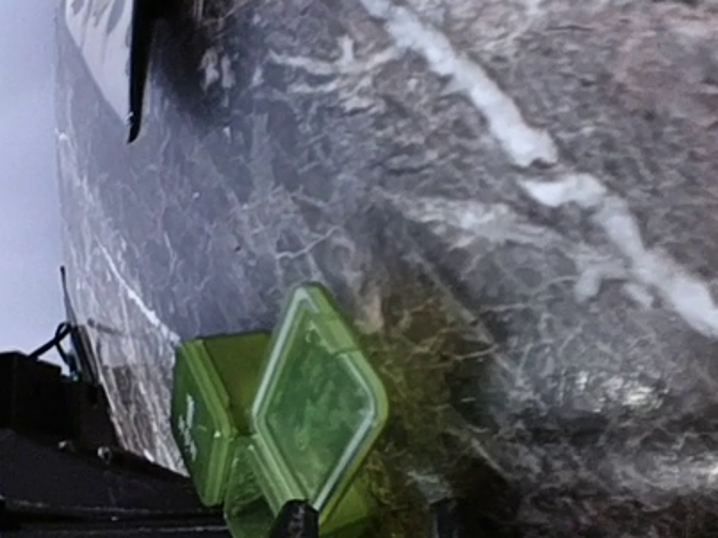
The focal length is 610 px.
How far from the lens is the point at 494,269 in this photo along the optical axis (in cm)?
8.2

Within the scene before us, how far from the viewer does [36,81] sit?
0.570 metres

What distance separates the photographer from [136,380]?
1.101 ft

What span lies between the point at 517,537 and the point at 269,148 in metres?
0.096

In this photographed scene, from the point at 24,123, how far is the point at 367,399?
2.116ft

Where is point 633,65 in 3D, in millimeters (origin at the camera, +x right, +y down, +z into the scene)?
(30, -21, 58)

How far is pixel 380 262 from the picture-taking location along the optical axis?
0.106 m

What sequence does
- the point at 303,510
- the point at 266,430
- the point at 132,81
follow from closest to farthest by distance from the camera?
the point at 303,510, the point at 266,430, the point at 132,81

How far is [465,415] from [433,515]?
16 mm

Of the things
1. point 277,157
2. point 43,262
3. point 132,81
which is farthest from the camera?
point 43,262

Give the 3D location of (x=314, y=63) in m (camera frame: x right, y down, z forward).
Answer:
(-0.009, -0.040, 0.114)

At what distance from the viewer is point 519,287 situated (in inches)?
3.10

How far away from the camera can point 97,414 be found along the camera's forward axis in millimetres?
200

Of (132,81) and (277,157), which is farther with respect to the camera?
(132,81)

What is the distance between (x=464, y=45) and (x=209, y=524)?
129 millimetres

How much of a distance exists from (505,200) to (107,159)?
11.52 inches

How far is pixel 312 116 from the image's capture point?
117 millimetres

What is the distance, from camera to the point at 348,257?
0.114m

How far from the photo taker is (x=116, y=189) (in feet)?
1.002

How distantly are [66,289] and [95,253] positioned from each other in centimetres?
30.5

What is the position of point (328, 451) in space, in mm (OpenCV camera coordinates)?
(-5, 29, 96)

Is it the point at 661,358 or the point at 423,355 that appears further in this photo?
the point at 423,355

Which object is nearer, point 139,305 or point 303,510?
point 303,510
